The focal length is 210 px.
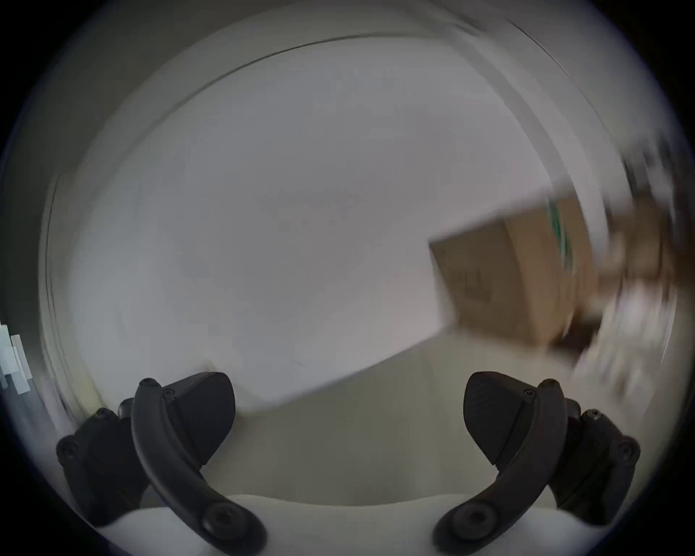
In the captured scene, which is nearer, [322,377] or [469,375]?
[469,375]

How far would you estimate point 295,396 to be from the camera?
1054 millimetres

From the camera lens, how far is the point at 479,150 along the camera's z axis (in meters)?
1.000

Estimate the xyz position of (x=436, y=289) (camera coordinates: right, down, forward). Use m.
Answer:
(0.482, 0.058, 1.046)

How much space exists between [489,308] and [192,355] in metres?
1.738

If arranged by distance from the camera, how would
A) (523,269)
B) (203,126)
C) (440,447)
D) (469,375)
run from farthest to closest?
(203,126) → (469,375) → (523,269) → (440,447)

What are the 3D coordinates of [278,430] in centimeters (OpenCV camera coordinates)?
(-32.0, 70.4, 74.6)

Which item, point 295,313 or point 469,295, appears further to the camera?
point 295,313

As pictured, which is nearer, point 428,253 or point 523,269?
point 523,269

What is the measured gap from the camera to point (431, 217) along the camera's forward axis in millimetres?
1044

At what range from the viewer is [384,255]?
105.6cm

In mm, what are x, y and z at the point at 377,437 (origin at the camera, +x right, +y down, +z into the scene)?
(94, 503, 518)

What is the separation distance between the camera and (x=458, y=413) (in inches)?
18.15

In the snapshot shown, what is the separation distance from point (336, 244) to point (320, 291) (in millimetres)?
261

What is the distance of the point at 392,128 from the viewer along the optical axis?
3.408 ft

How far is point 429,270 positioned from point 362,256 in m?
0.368

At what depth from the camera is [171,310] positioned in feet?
3.604

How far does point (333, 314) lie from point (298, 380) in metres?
0.448

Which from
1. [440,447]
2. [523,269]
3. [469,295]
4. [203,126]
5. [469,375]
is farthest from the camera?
[203,126]

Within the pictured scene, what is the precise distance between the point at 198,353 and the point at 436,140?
6.796 feet

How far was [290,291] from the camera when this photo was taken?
1072 millimetres

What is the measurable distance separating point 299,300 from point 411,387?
2.285 feet

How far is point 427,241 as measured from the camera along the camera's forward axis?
3.437 feet
